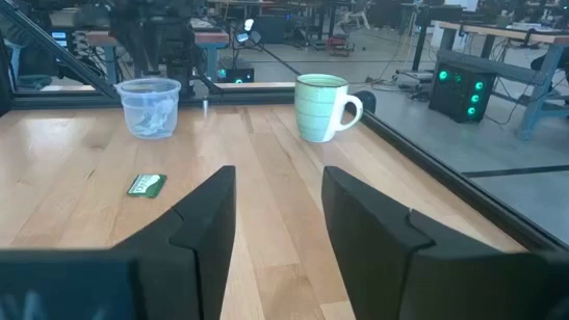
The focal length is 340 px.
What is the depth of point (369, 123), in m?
0.674
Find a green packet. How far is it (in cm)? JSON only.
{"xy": [149, 183], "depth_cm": 45.0}
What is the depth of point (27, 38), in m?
0.705
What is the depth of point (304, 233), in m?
0.370
